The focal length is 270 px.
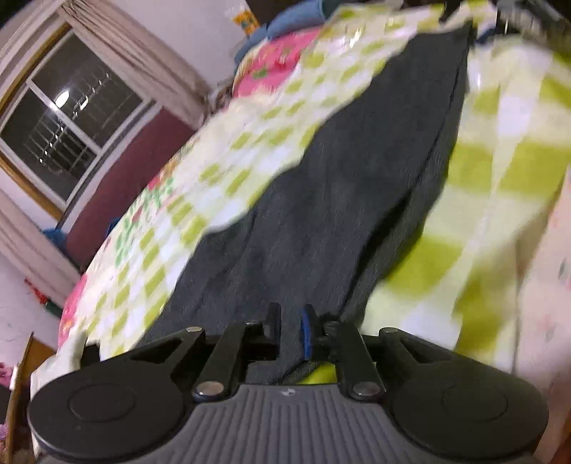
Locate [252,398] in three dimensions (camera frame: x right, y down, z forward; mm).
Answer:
(-9, 37, 56)

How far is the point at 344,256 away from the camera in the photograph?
18.0 centimetres

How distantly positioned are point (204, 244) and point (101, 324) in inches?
13.95

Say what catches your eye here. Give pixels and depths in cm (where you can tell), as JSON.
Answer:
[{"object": "window", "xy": [60, 128]}, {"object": "pink floral bedspread", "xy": [271, 67], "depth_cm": 75.2}, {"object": "green-and-white checked plastic sheet", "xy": [499, 171], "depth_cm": 13.3}]

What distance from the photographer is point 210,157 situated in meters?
0.65

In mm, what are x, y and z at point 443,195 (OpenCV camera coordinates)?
(113, -38, 168)

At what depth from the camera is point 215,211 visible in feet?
1.30

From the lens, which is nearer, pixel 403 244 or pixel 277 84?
pixel 403 244

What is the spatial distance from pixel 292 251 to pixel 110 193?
2.23 meters

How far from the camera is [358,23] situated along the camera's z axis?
0.51m

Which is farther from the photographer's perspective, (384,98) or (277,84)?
(277,84)

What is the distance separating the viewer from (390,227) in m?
0.17

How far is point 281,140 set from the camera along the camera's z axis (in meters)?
0.41

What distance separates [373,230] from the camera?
0.582ft

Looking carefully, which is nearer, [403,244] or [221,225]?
[403,244]

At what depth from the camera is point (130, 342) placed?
316mm

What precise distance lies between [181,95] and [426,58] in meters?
2.05

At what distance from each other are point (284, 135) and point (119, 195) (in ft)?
6.62
